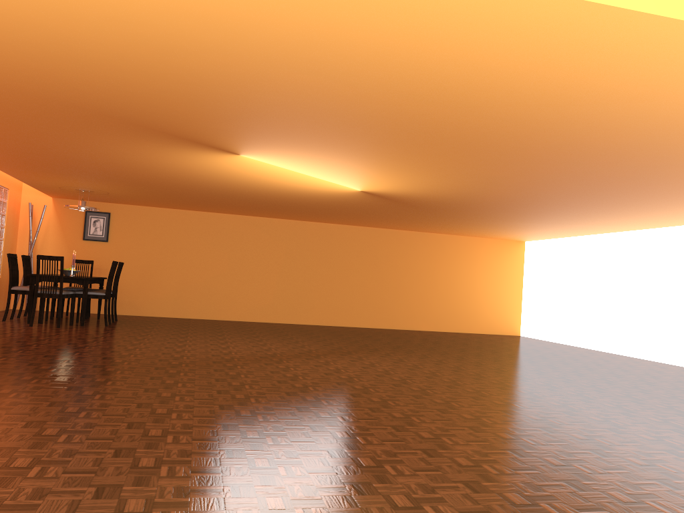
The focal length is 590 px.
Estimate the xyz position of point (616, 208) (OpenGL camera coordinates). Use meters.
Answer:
(2.92, 0.52, -6.30)

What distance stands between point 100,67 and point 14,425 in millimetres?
1755

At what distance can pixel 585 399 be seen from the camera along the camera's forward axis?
4264mm

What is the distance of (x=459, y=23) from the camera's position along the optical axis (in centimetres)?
224

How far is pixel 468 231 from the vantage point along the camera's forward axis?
971 cm

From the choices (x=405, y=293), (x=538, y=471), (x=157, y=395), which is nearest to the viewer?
(x=538, y=471)

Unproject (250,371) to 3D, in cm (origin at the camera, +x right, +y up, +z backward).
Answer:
(-69, -87, -446)

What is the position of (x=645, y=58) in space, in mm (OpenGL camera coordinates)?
(1250, 815, -2439)

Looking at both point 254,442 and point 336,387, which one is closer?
point 254,442

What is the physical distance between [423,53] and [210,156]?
2.92 meters

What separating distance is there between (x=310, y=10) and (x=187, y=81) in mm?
1149

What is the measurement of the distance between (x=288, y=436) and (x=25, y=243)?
304 inches

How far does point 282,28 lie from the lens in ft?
7.85

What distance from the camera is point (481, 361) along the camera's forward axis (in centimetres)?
625

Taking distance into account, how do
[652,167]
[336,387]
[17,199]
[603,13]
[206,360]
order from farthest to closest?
[17,199] > [206,360] > [652,167] > [336,387] > [603,13]

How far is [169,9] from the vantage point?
2293mm

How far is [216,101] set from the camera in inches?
136

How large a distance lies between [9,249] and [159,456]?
751 cm

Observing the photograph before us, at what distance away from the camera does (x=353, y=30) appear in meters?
2.36

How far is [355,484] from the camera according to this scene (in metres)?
2.09

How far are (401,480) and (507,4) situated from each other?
174 cm

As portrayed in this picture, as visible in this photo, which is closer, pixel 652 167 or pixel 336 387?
pixel 336 387

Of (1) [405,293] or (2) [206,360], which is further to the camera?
(1) [405,293]
